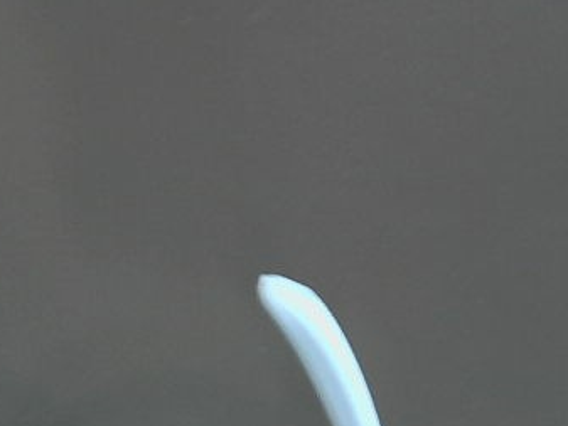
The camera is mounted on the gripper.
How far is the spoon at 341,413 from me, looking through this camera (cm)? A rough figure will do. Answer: 26
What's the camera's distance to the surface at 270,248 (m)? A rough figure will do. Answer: 0.26
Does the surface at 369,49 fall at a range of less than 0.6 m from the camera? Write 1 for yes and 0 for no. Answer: 1
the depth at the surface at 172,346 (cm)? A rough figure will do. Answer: 27
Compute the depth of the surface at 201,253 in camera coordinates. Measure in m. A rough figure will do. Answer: 0.27
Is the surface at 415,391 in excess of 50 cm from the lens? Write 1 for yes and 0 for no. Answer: 0
